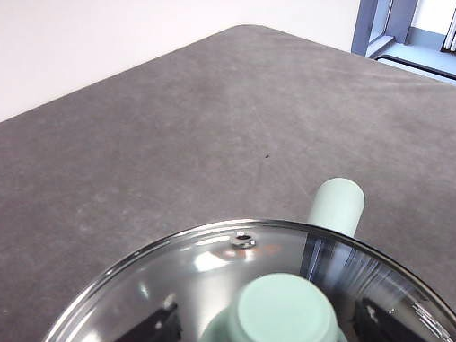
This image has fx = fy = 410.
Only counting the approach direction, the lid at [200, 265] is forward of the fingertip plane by 4.5 cm.
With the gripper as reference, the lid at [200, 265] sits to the left.
